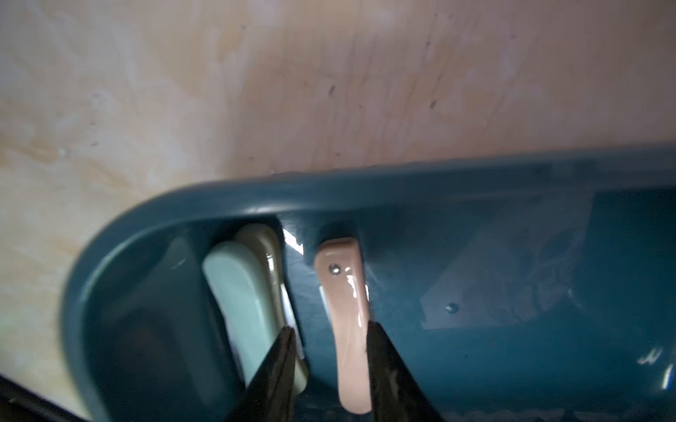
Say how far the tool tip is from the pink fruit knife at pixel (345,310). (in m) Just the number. 0.017
